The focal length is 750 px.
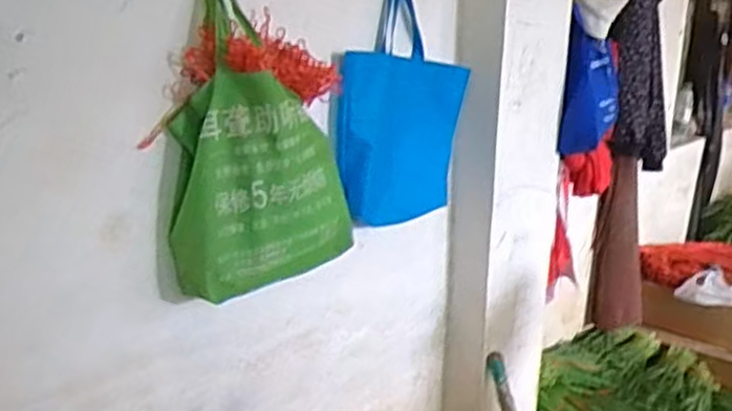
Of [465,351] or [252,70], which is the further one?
[465,351]

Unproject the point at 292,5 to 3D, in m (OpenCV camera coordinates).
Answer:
(-0.111, -0.304, 1.156)

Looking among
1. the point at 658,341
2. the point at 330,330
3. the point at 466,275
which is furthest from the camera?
the point at 658,341

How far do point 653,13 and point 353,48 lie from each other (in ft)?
3.466

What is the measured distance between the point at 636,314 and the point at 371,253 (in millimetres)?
1162

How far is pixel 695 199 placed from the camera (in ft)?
8.722

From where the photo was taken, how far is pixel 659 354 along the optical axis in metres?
2.207

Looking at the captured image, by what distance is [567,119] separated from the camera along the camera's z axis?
66.02 inches

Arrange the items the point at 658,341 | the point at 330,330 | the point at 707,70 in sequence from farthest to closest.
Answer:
the point at 707,70 > the point at 658,341 > the point at 330,330

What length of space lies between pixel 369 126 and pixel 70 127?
1.718 ft

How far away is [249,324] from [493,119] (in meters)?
0.636

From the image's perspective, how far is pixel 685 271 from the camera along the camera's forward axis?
2.303 meters

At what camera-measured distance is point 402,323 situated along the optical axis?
1.552 m

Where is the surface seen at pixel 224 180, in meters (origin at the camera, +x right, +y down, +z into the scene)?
(-0.193, -0.034, 1.049)

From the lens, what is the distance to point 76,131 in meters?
0.933

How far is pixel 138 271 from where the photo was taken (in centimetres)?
105.1

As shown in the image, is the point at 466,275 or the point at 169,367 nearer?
the point at 169,367

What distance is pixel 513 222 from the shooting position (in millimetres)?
1635

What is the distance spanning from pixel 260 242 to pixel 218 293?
0.307 ft

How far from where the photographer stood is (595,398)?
6.510 feet

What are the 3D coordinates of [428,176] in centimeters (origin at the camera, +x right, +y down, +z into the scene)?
(12.2, -5.5, 143.8)

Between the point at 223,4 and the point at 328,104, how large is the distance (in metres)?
0.274
